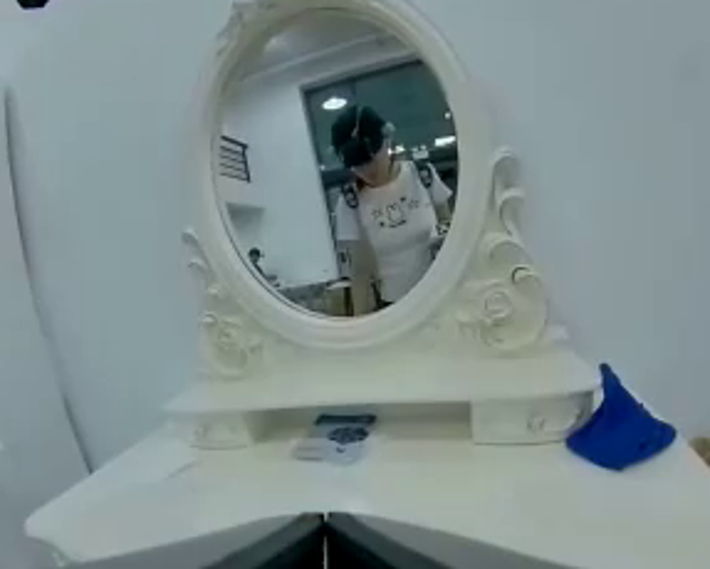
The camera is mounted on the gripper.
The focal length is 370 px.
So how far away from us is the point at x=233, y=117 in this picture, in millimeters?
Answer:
696 mm
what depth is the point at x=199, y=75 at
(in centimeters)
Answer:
66.2 cm
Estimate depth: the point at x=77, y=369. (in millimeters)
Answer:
915 mm
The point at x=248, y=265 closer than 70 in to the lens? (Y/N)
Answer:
Y
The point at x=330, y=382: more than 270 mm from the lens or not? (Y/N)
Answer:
Y
